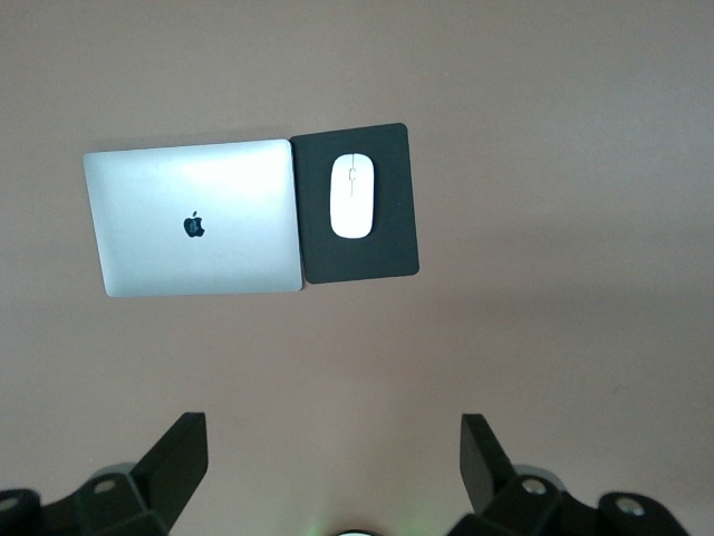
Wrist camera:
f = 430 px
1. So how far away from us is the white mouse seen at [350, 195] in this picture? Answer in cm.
About 58.1 centimetres from the camera.
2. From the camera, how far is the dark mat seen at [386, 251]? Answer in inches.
Around 24.0 inches.
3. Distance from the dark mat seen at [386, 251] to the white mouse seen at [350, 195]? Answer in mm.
Close to 93 millimetres.
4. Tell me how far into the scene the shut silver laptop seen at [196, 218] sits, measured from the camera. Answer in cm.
It's about 61.1 centimetres away.
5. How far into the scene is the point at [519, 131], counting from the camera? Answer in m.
It's roughly 0.567 metres from the lens.
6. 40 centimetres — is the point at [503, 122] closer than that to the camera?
No
